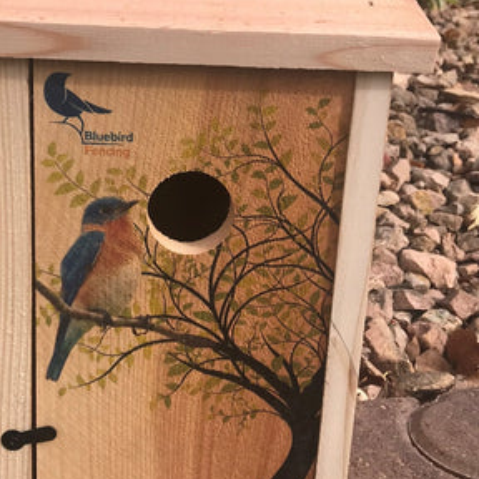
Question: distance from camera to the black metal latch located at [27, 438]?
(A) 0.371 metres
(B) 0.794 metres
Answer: B

